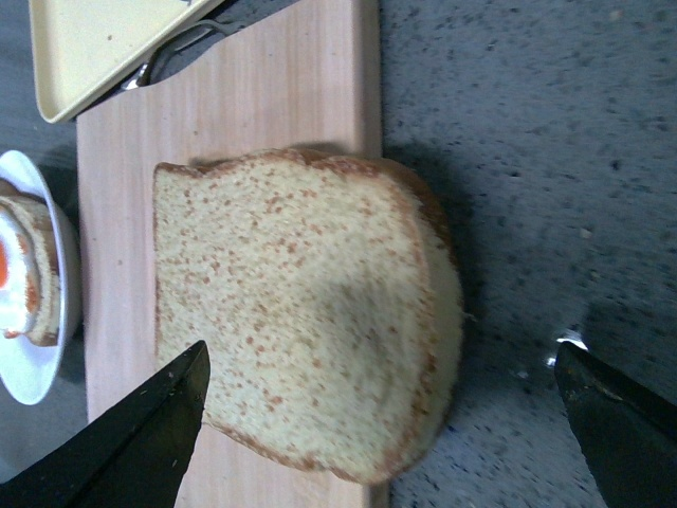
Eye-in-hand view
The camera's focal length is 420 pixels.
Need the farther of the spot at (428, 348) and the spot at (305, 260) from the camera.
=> spot at (305, 260)
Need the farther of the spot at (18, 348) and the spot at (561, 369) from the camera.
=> spot at (18, 348)
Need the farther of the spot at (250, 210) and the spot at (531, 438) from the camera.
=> spot at (250, 210)
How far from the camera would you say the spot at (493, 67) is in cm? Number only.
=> 13
